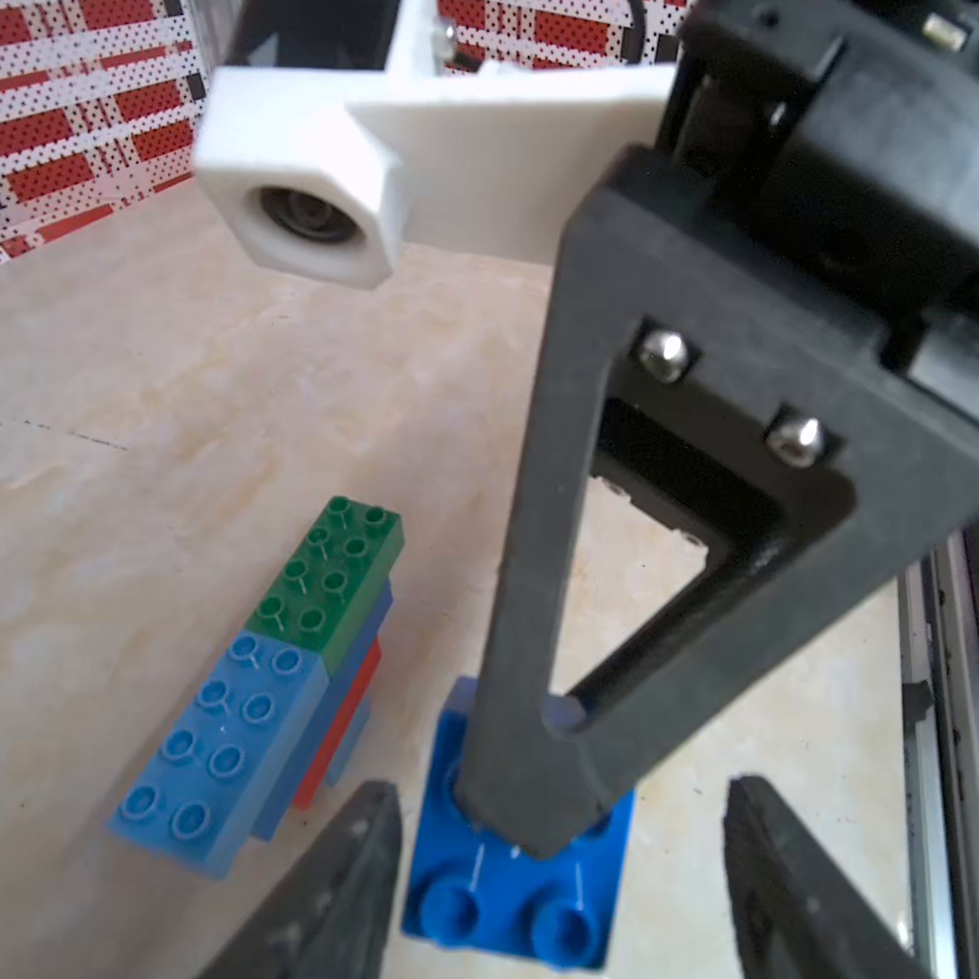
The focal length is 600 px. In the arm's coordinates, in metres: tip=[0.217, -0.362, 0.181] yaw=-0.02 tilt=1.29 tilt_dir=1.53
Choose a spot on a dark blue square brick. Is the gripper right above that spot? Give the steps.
Dark blue square brick: at (516, 885)
Spot straight below the gripper: (558, 809)
Gap right in the picture ≈ -0.006 m
Gap up in the picture ≈ -0.008 m
Picture right, in the arm's axes = (cos(yaw), sin(yaw)) = (cos(-0.02), sin(-0.02)) = (1.000, -0.020)
Picture up, in the arm's axes = (-sin(yaw), cos(yaw)) = (0.020, 1.000)
Move = gap right × picture right + gap up × picture up = -0.006 × (1.000, -0.020) + (-0.008) × (0.020, 1.000) = (-0.006, -0.008) m
New position = tip + move = (0.217, -0.362) + (-0.006, -0.008) = (0.211, -0.370) m
Length of the move = √((-0.006)² + (-0.008)²) = 0.010 m
Lined up (within 0.02 m)? 0.010 < 0.02, so yes
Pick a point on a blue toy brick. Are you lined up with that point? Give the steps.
Blue toy brick: at (267, 701)
Spot straight below the gripper: (558, 809)
Gap right in the picture ≈ -0.088 m
Gap up in the picture ≈ 0.060 m
Picture right, in the arm's axes = (cos(yaw), sin(yaw)) = (cos(-0.02), sin(-0.02)) = (1.000, -0.020)
Picture up, in the arm's axes = (-sin(yaw), cos(yaw)) = (0.020, 1.000)
Move = gap right × picture right + gap up × picture up = -0.088 × (1.000, -0.020) + 0.060 × (0.020, 1.000) = (-0.087, 0.062) m
New position = tip + move = (0.217, -0.362) + (-0.087, 0.062) = (0.130, -0.300) m
Length of the move = √((-0.087)² + 0.062²) = 0.107 m
Lined up (within 0.02 m)? 0.107 ≥ 0.02, so no
